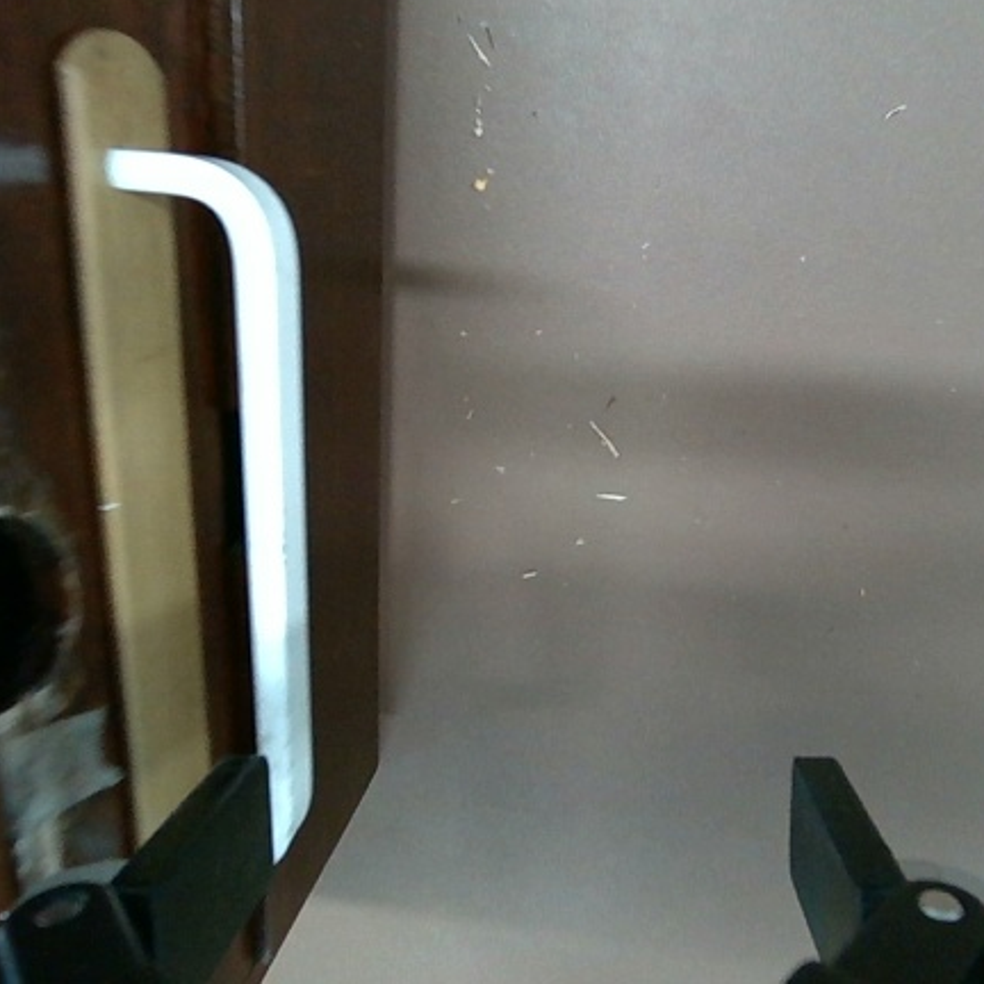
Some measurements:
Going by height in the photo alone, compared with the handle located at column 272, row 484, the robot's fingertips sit lower.
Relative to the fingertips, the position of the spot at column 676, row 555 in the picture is higher.
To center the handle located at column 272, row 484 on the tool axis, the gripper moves 5 cm left and 5 cm up.
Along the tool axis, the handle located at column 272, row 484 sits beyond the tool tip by 2 cm.
